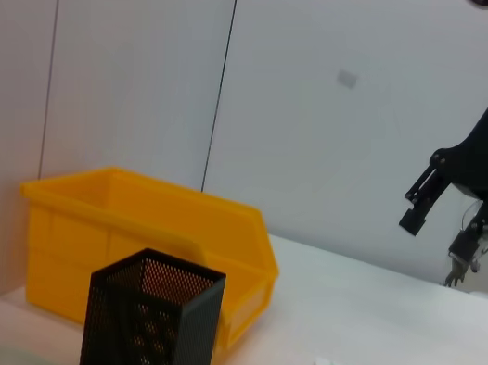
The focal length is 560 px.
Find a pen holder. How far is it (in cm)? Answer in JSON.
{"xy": [154, 303], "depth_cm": 36.7}
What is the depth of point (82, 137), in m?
0.601
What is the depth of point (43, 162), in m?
0.553
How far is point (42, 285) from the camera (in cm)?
52.6
